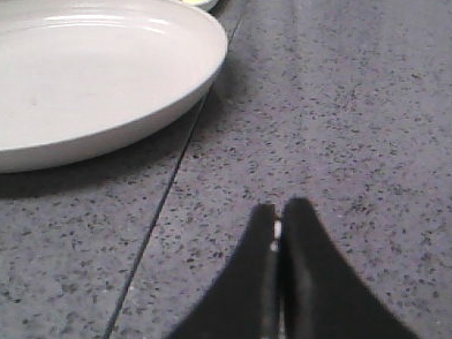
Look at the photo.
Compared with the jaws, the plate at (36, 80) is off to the left.
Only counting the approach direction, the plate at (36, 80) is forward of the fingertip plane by 21.4 cm.
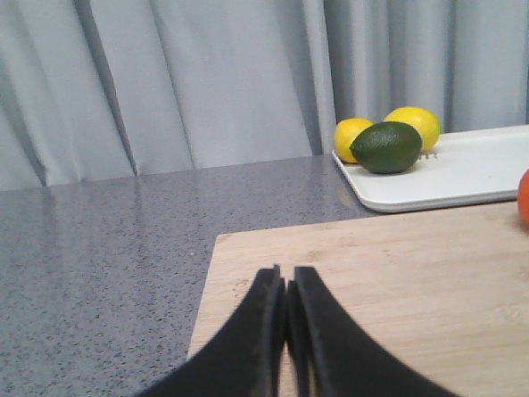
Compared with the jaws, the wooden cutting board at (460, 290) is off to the right.
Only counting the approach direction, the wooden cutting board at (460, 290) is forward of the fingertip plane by 13.6 cm.
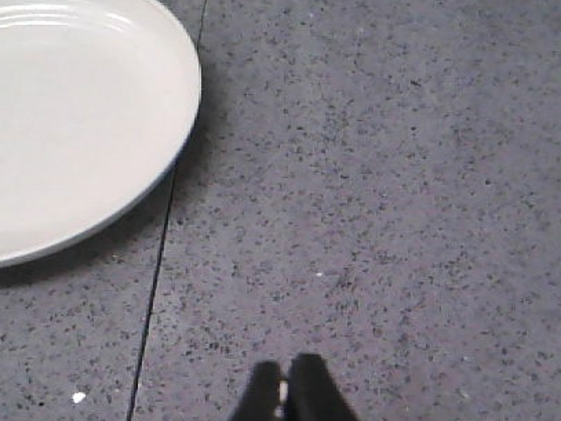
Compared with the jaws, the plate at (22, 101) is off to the left.
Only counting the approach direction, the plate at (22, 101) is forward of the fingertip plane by 25.8 cm.
